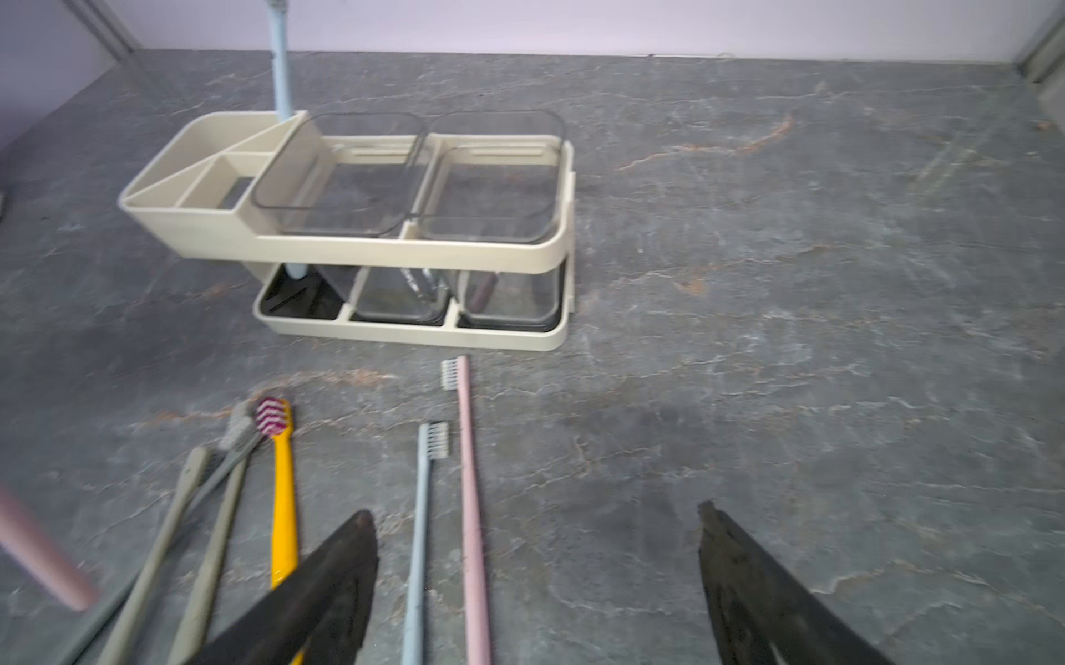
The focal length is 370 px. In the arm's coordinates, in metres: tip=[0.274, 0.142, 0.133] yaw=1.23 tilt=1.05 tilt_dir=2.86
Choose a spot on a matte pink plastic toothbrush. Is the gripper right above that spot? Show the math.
Matte pink plastic toothbrush: at (452, 368)
Spot straight below the gripper: (559, 562)
Gap right in the image ≈ -0.067 m
Gap up in the image ≈ 0.103 m
Image right, in the arm's axes = (cos(yaw), sin(yaw)) = (cos(1.23), sin(1.23)) = (0.334, 0.942)
Image up, in the arm's axes = (-sin(yaw), cos(yaw)) = (-0.942, 0.334)
Move = gap right × image right + gap up × image up = -0.067 × (0.334, 0.942) + 0.103 × (-0.942, 0.334) = (-0.119, -0.029) m
Target = tip + move = (0.274, 0.142) + (-0.119, -0.029) = (0.155, 0.113) m
Distance to move = √((-0.119)² + (-0.029)²) = 0.122 m
Lined up (within 0.02 m)? 0.122 ≥ 0.02, so no
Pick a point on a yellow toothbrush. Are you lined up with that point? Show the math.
Yellow toothbrush: at (271, 414)
Spot straight below the gripper: (559, 562)
Gap right in the image ≈ -0.177 m
Gap up in the image ≈ 0.072 m
Image right, in the arm's axes = (cos(yaw), sin(yaw)) = (cos(1.23), sin(1.23)) = (0.334, 0.942)
Image up, in the arm's axes = (-sin(yaw), cos(yaw)) = (-0.942, 0.334)
Move = gap right × image right + gap up × image up = -0.177 × (0.334, 0.942) + 0.072 × (-0.942, 0.334) = (-0.127, -0.143) m
Target = tip + move = (0.274, 0.142) + (-0.127, -0.143) = (0.147, -0.001) m
Distance to move = √((-0.127)² + (-0.143)²) = 0.191 m
Lined up (within 0.02 m)? 0.191 ≥ 0.02, so no
